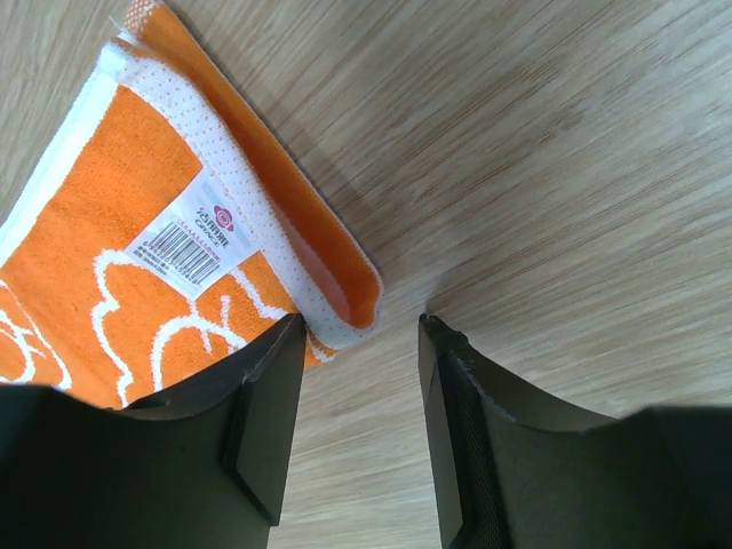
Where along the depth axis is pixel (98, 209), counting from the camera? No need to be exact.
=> roughly 17 cm
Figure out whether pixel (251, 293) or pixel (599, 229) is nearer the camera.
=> pixel (599, 229)
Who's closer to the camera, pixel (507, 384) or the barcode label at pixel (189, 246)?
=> pixel (507, 384)
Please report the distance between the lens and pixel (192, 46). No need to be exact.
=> roughly 13 cm
